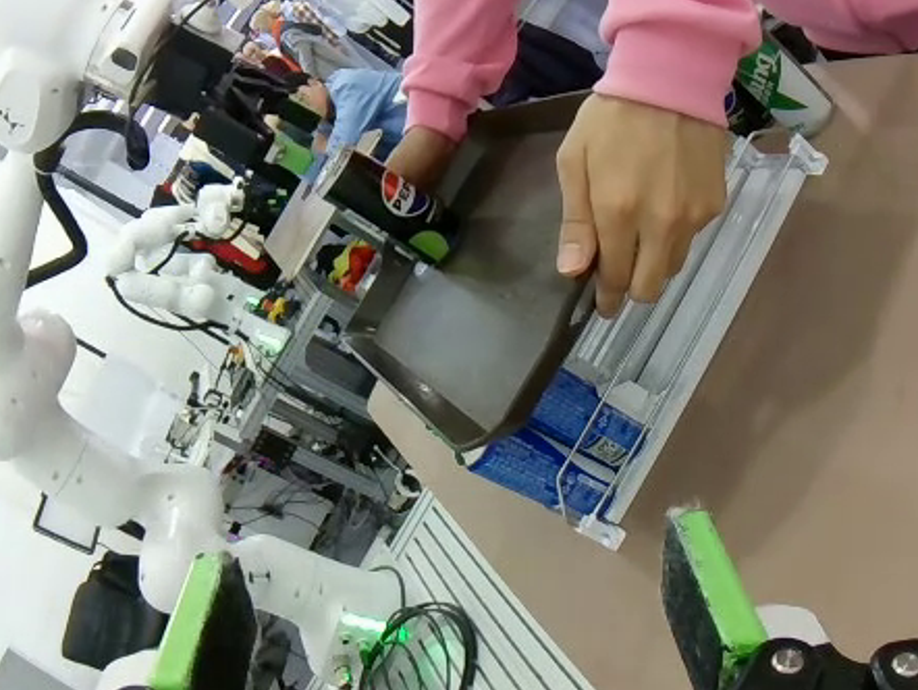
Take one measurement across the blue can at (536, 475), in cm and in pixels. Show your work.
True size ≈ 4.7 cm
Edges: (527, 496), (552, 443)
Size in the image = √((552 − 527)² + (496 − 443)²) = 59 px
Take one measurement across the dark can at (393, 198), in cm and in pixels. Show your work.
True size ≈ 4.8 cm
Edges: (376, 226), (404, 182)
Size in the image = √((404 − 376)² + (226 − 182)²) = 52 px
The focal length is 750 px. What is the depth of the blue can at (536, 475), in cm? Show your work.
Depth = focal length × true size ÷ size in the image = 750 × 4.7 ÷ 59 = 59.7 cm
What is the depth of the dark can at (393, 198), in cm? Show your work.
Depth = focal length × true size ÷ size in the image = 750 × 4.8 ÷ 52 = 69.2 cm
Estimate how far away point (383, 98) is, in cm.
264.8
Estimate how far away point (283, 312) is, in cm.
308.4
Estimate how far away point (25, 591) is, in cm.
332.7
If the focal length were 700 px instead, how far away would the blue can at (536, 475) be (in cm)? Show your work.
Depth = focal length × true size ÷ size in the image = 700 × 4.7 ÷ 59 = 55.8 cm
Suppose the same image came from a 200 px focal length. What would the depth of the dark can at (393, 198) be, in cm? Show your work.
Depth = focal length × true size ÷ size in the image = 200 × 4.8 ÷ 52 = 18.5 cm
